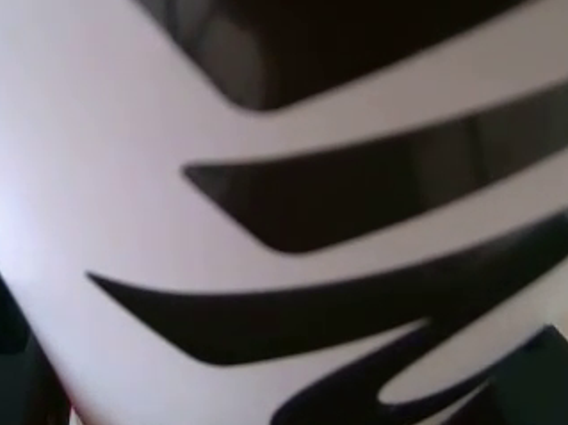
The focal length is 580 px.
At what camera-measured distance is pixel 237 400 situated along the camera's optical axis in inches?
2.52

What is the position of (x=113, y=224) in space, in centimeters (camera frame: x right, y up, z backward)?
(-1.4, -0.1, -4.8)

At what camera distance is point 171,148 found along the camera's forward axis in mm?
43

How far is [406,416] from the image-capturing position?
73 mm

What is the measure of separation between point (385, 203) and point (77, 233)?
2.6cm

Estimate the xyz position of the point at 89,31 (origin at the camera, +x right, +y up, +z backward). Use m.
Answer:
(-0.013, 0.012, -0.037)

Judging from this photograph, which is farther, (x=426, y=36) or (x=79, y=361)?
(x=79, y=361)

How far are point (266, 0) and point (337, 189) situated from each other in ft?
0.051

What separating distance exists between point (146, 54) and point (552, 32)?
0.089 feet

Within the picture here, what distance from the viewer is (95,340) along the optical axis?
6.1 cm

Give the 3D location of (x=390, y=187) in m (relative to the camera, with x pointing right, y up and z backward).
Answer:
(0.008, 0.002, -0.046)

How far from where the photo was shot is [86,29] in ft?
0.122

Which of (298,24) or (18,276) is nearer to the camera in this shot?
(298,24)

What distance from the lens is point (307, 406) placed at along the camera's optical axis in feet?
0.214

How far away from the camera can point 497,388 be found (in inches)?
3.16

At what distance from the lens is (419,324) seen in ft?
0.189

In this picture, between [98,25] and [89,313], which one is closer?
[98,25]

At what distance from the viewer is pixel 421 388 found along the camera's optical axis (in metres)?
0.068

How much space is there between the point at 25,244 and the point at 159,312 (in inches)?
0.57

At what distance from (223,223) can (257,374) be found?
2.1 cm
